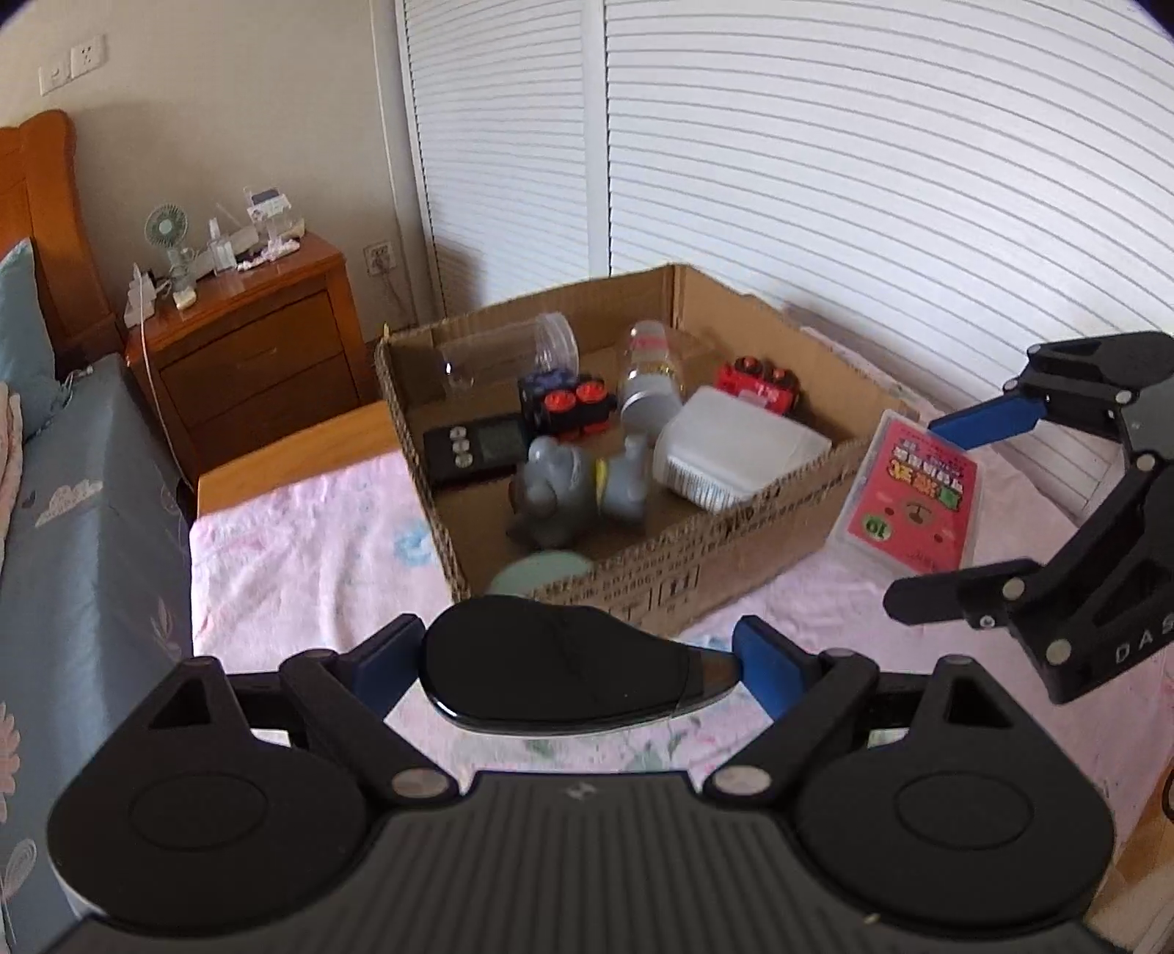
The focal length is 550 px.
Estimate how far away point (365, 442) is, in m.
0.381
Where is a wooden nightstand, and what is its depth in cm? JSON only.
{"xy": [266, 356], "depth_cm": 91.9}
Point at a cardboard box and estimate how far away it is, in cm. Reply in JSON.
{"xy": [690, 561], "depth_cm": 22.1}
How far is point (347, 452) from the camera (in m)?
0.373
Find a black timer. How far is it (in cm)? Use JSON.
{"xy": [483, 448], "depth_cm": 33.4}
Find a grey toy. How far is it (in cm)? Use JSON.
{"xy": [560, 492], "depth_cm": 26.3}
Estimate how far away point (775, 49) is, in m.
0.414
